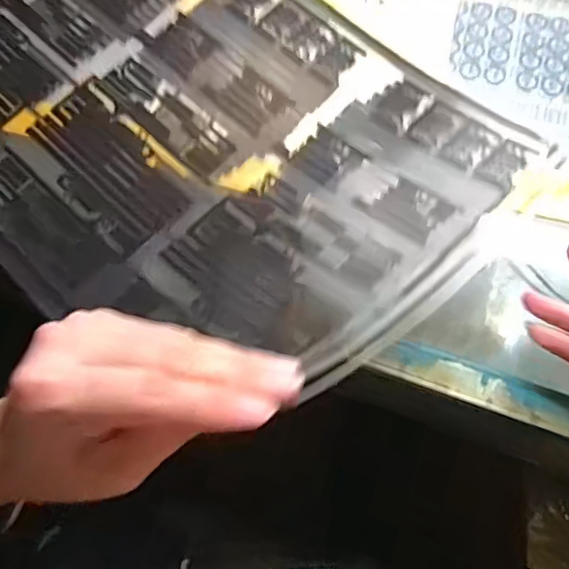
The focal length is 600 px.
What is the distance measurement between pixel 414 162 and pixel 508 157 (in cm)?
5.5

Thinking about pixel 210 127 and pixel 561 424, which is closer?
pixel 561 424

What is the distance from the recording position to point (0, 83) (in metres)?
0.409

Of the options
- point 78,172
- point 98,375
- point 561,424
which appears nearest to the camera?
point 98,375

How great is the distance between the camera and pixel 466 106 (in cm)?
37.7

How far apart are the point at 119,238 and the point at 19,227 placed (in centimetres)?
6.5

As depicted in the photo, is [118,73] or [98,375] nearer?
[98,375]

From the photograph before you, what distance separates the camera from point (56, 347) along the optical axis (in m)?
0.231

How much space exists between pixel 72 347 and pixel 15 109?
0.804ft

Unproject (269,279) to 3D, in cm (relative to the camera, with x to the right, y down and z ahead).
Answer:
(-0.8, -0.4, 32.9)

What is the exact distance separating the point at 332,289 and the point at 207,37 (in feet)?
0.709

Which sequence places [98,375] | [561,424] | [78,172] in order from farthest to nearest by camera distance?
[78,172] → [561,424] → [98,375]

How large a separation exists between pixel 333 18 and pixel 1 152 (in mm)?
243

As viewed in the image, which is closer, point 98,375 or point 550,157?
point 98,375

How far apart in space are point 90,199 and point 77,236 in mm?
26

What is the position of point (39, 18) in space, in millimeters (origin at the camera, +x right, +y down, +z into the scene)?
(-174, -191, 423)

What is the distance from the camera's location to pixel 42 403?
0.213 meters

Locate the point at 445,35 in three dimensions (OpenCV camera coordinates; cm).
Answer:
(11.2, -17.4, 40.7)

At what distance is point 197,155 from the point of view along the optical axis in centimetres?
38.3

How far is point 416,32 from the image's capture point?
0.408 metres

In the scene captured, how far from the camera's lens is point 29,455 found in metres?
0.242

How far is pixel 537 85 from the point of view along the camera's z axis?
0.392 meters

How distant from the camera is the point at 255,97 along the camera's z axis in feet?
1.295
